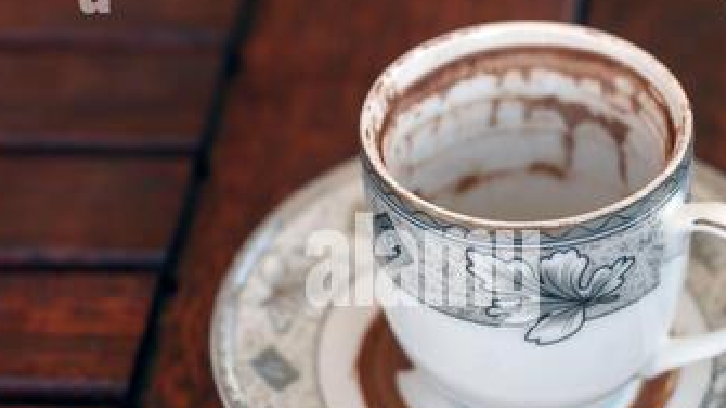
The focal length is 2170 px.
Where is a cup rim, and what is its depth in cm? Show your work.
Location: (542, 33)
Edge pixels: (360, 129), (690, 107)
Span in pixels = √((690 − 360)² + (129 − 107)²) = 331 px
Actual span ≈ 6.5 cm
Distance from the camera = focal length × actual span ÷ span in pixels = 2170 × 6.5 ÷ 331 = 42.6 cm
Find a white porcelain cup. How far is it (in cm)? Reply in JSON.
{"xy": [542, 222], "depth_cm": 39.3}
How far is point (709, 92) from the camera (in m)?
0.506
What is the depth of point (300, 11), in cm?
53.9
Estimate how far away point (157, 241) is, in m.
0.486
